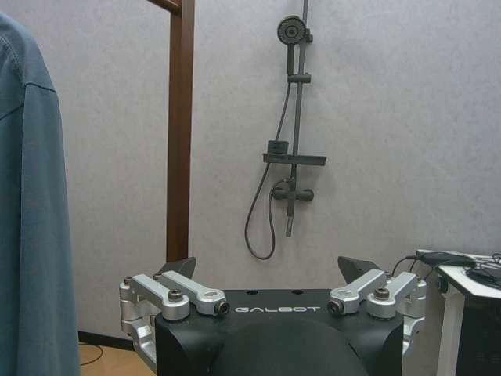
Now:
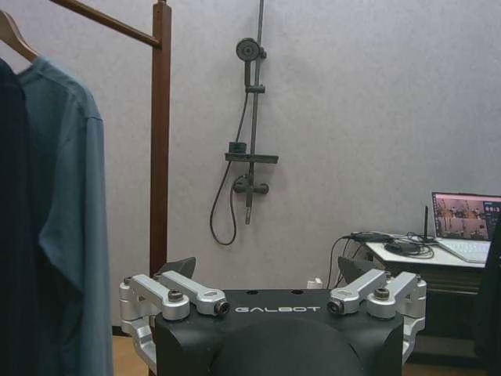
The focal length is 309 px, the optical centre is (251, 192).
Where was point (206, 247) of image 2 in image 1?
[240, 260]
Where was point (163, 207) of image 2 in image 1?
[184, 222]
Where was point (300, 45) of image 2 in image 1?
[353, 24]
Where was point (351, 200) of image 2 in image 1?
[414, 211]
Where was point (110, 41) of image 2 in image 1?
[139, 31]
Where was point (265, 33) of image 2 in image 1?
[312, 12]
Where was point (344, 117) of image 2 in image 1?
[407, 110]
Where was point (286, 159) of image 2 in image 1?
[335, 160]
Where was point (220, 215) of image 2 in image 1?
[256, 224]
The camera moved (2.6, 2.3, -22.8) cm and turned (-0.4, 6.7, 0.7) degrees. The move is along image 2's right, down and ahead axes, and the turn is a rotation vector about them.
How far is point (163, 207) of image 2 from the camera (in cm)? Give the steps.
In image 1: (184, 222)
Lens distortion: small
Without the rotation = (184, 222) rotated by (0.4, -6.7, -0.7) degrees = (145, 222)
Shift in x = 145 - 163 = -18 px
Pixels from centre = 145 - 251 = -106 px
Depth = (focal length * move right - pixels from centre * move ahead) / shift = (309 * 2.6 - (-106) * (-22.8)) / (-18) = (803.4 - 2416.8) / (-18) = -1613.4 / (-18) = 89.6 cm
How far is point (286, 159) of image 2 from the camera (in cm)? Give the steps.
In image 1: (335, 160)
Lens distortion: small
Without the rotation = (335, 160) rotated by (0.4, -6.7, -0.7) degrees = (297, 158)
Shift in x = 297 - 286 = 11 px
Pixels from centre = 297 - 251 = 46 px
Depth = (focal length * move right - pixels from centre * move ahead) / shift = (309 * 2.6 - 46 * (-22.8)) / 11 = (803.4 - (-1048.8)) / 11 = 1852.2 / 11 = 168.4 cm
